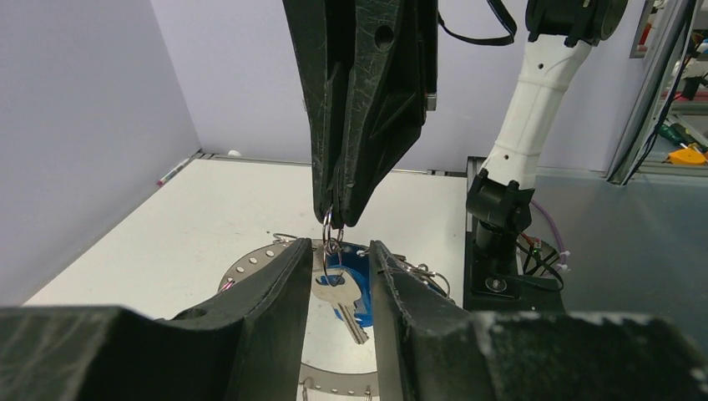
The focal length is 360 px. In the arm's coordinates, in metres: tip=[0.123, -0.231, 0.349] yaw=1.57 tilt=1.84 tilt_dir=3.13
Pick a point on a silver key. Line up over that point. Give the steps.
Silver key: at (332, 296)
Spot straight below the gripper: below the picture
Error right in the picture ≈ -0.007 m
Error up in the picture ≈ 0.007 m
Picture right, in the arm's axes = (cos(yaw), sin(yaw)) = (cos(1.57), sin(1.57)) = (0.001, 1.000)
Picture up, in the arm's axes = (-sin(yaw), cos(yaw)) = (-1.000, 0.001)
Move = error right × picture right + error up × picture up = -0.007 × (0.001, 1.000) + 0.007 × (-1.000, 0.001) = (-0.007, -0.007) m
New position = tip + move = (0.123, -0.231) + (-0.007, -0.007) = (0.116, -0.238) m
Distance to move = √((-0.007)² + (-0.007)²) = 0.010 m
Already lined up (within 0.02 m)? 0.010 < 0.02, so yes
